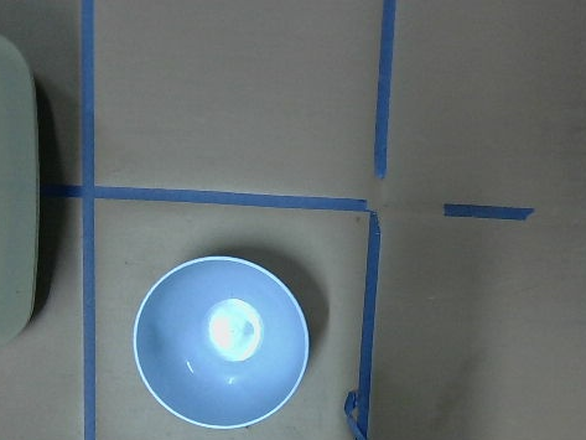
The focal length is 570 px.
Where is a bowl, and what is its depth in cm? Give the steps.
Pixel: (219, 329)
Edge pixels: (134, 342), (309, 342)
Span in pixels = 309 - 134 = 175 px
Physical span: about 13.6 cm
Depth = focal length * physical span / span in pixels = 570 * 13.6 / 175 = 44.3 cm
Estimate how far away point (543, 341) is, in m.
0.490
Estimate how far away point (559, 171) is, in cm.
46.7
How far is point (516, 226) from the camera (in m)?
0.475
